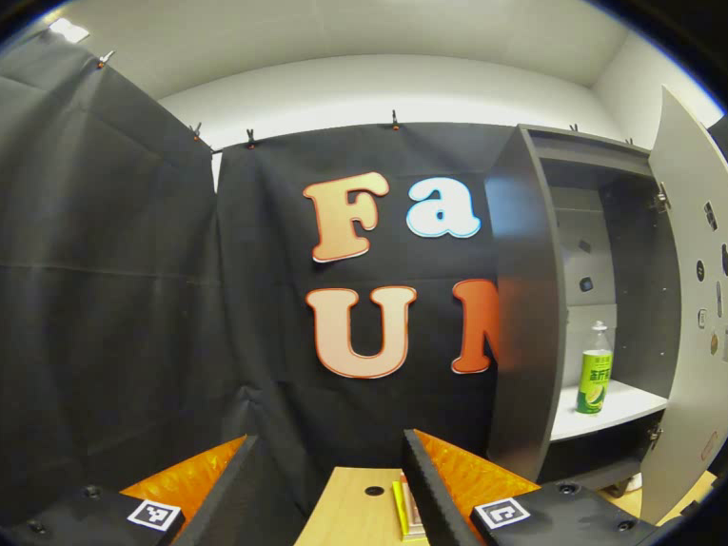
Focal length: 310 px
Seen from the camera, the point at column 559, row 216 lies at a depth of 73.9cm.
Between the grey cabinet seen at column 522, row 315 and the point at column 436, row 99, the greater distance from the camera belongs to the point at column 436, row 99.
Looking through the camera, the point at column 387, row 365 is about 89.5cm away.
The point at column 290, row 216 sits 99.7cm from the camera.
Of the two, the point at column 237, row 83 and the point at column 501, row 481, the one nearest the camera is the point at column 501, row 481.
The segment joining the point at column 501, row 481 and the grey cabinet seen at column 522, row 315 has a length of 58.4cm.
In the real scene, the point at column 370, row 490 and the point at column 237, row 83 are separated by 275.2cm, point to point.
